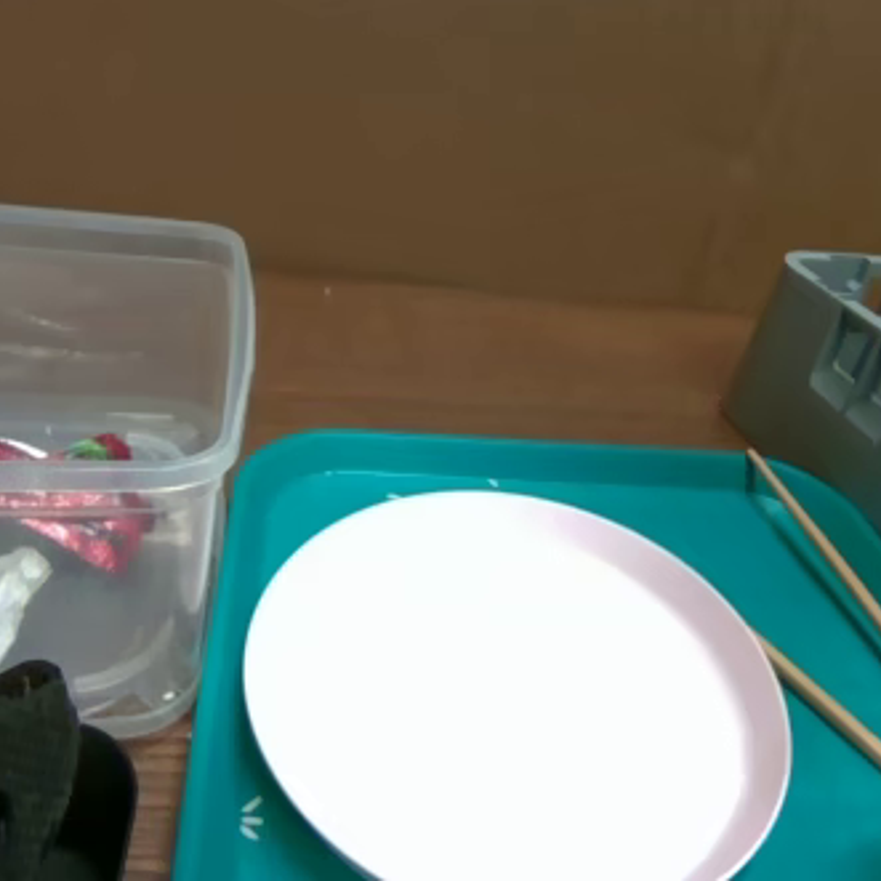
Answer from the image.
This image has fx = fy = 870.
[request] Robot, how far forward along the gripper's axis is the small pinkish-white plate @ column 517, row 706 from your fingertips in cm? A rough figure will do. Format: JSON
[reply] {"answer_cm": 15}
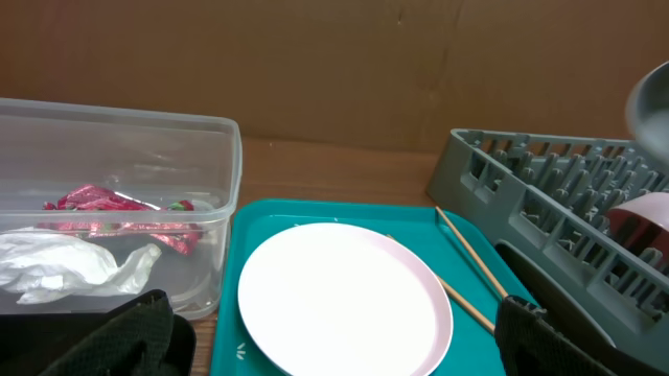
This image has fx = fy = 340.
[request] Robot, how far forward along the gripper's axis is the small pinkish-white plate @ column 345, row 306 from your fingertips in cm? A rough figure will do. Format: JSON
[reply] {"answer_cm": 15}
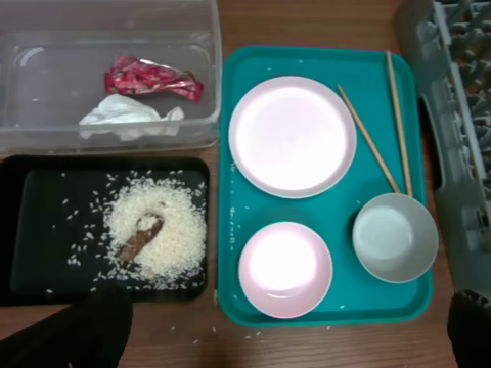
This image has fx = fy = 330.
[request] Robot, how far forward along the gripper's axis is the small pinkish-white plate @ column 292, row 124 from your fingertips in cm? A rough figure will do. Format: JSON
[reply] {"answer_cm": 42}
